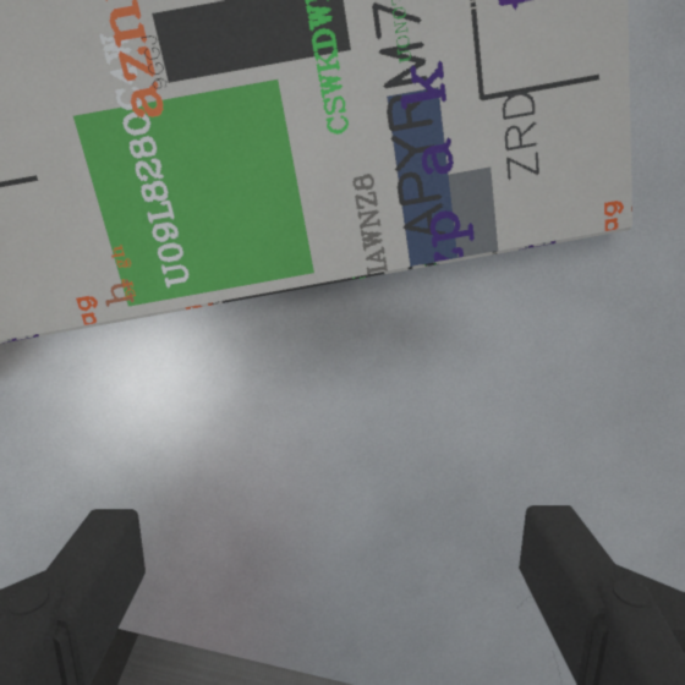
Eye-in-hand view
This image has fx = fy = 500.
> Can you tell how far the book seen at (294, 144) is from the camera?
133 millimeters
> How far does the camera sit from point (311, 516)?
173 millimeters
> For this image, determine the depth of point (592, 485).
175 millimeters
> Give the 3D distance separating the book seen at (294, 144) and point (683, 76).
112 millimeters
